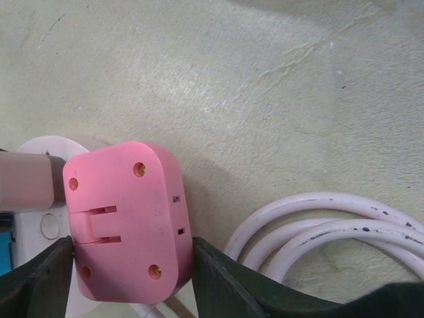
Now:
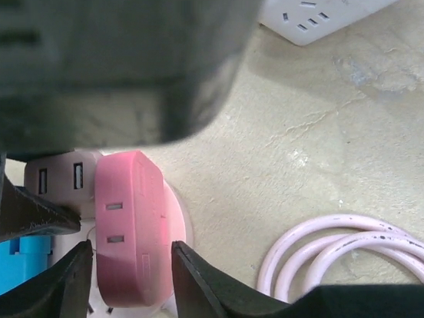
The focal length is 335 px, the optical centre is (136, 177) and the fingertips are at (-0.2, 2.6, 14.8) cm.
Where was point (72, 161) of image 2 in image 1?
out of view
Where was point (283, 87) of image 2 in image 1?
[258, 12]
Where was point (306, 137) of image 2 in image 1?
[285, 83]
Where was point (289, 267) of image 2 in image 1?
[255, 255]
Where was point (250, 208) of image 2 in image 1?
[212, 181]
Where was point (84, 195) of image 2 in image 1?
out of view
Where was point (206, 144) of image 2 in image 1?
[164, 104]
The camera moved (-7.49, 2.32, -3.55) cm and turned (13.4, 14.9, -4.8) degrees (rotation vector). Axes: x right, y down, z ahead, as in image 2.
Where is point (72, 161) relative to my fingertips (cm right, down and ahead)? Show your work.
In image 1: out of view, so can't triangulate
Depth ≈ 15.4 cm
Right of the camera = (x - centre x) × depth / focal length = (72 - 136) × 15.4 / 335 = -2.9 cm
Down from the camera = (y - centre y) × depth / focal length = (161 - 177) × 15.4 / 335 = -0.7 cm
From the fingertips = (right, down, depth) - fingertips = (-2.9, -0.7, 15.4) - (-0.2, 2.6, 14.8) = (-2.7, -3.3, 0.6) cm
Would the fingertips close on that exact spot? no
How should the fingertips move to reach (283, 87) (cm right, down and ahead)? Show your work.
In image 1: (258, 12)
Lens distortion: small
Without the rotation = (258, 12) rotated by (-13.4, -14.9, 4.8) degrees = (169, 113)
Shift in x = 169 - 283 = -114 px
Pixels from centre = 169 - 136 = 33 px
Depth = (focal length × move right - pixels from centre × move ahead) / shift = (335 × (-7.49) - 33 × (-3.55)) / (-114) = (-2509.15 - (-117.15)) / (-114) = -2392 / (-114) = 21.0 cm
Right of the camera = (x - centre x) × depth / focal length = (283 - 136) × 21.0 / 335 = 9.2 cm
Down from the camera = (y - centre y) × depth / focal length = (87 - 177) × 21.0 / 335 = -5.6 cm
From the fingertips = (right, down, depth) - fingertips = (9.2, -5.6, 21.0) - (-0.2, 2.6, 14.8) = (9.4, -8.2, 6.2) cm
Would the fingertips close on that exact spot? no
